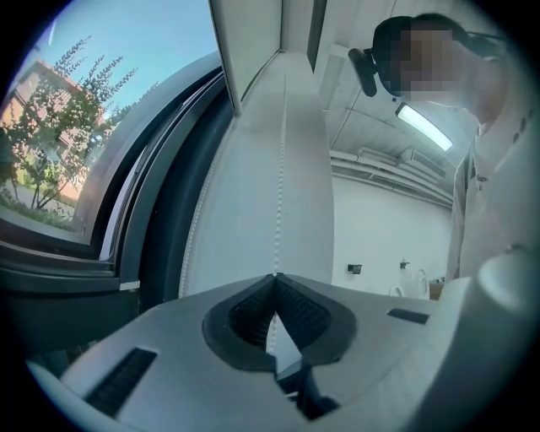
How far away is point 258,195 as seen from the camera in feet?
0.666

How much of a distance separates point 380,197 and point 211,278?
2635 mm

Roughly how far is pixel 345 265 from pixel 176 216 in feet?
6.274

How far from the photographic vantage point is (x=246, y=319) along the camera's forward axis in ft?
0.221

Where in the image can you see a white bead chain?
(282, 169)

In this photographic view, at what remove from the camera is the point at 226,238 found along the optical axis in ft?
0.587

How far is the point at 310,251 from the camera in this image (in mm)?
175

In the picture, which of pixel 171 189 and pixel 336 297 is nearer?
pixel 336 297

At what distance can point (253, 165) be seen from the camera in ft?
0.726

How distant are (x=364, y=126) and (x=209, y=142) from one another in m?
2.063

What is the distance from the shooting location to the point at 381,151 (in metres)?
1.562

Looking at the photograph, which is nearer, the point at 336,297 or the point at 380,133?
the point at 336,297

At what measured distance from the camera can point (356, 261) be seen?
5.041ft

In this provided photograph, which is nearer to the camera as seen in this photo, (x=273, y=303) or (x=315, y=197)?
(x=273, y=303)

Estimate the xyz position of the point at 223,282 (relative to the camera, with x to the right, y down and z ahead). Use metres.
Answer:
(-0.069, 0.097, 0.163)

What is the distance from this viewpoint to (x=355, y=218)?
5.672 feet

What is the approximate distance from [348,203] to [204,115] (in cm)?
207.6

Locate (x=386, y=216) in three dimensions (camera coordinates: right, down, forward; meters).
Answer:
(1.963, 0.031, 1.733)
